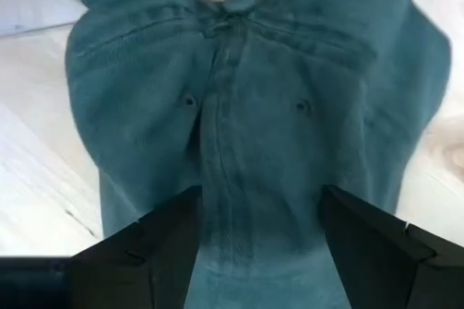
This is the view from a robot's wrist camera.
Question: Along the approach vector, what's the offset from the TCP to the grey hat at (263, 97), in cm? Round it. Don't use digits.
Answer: three centimetres

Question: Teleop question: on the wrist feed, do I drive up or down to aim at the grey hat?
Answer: up

